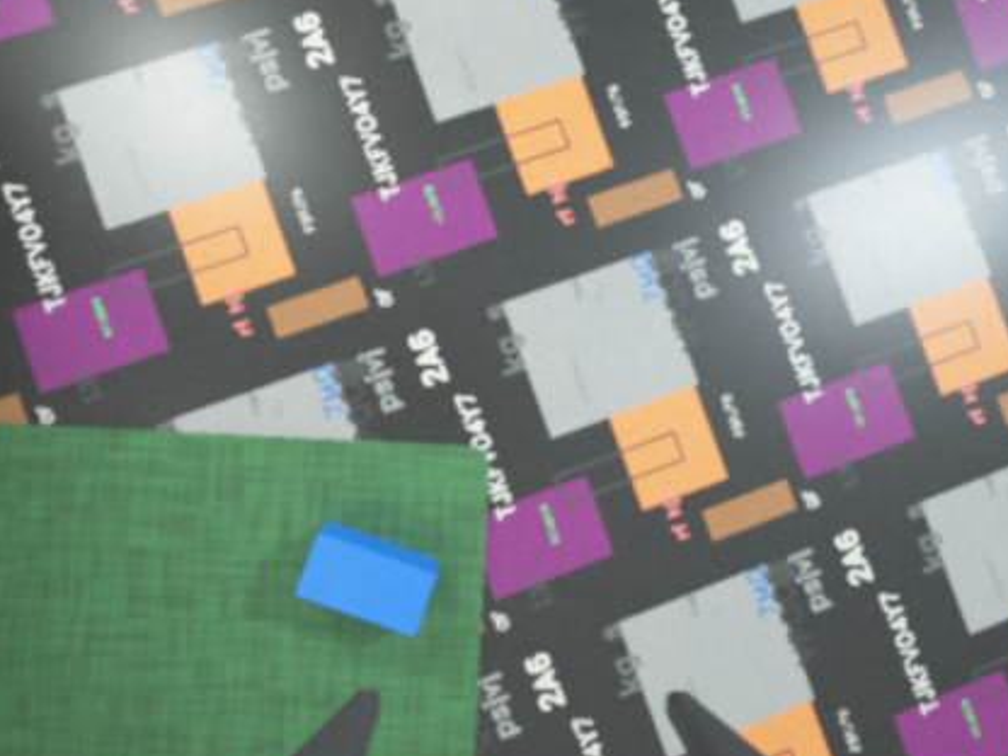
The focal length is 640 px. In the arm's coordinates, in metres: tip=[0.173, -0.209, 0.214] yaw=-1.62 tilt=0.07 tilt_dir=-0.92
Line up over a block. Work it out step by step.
Block: at (369, 577)
Where the gripper would land: (482, 524)
Error right in the image ≈ -0.066 m
Error up in the image ≈ -0.025 m
Image right, in the arm's axes = (cos(yaw), sin(yaw)) = (cos(-1.62), sin(-1.62)) = (-0.049, -0.999)
Image up, in the arm's axes = (-sin(yaw), cos(yaw)) = (0.999, -0.049)
Move = error right × image right + error up × image up = -0.066 × (-0.049, -0.999) + (-0.025) × (0.999, -0.049) = (-0.022, 0.067) m
New position = tip + move = (0.173, -0.209) + (-0.022, 0.067) = (0.151, -0.142) m
Length of the move = √((-0.022)² + 0.067²) = 0.071 m
Already lined up (within 0.02 m)? 0.071 ≥ 0.02, so no
